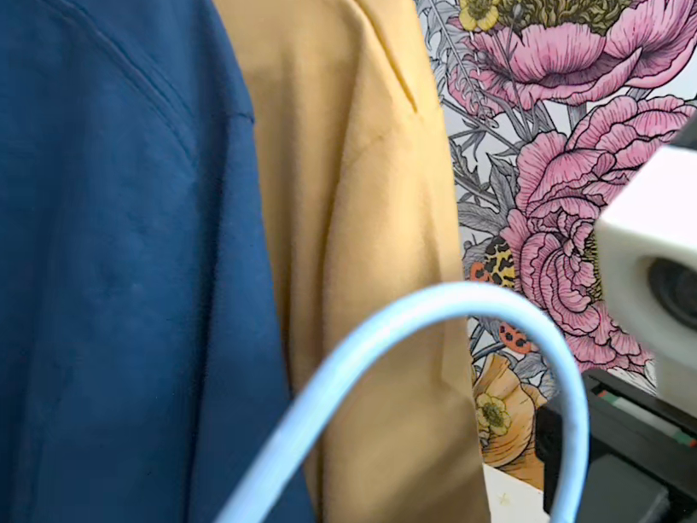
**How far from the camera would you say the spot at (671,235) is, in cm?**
7.9 cm

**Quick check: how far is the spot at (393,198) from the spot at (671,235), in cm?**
10.4 cm

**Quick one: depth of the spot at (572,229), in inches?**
27.0 in

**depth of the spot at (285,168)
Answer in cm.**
19.7 cm

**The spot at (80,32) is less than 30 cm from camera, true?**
yes

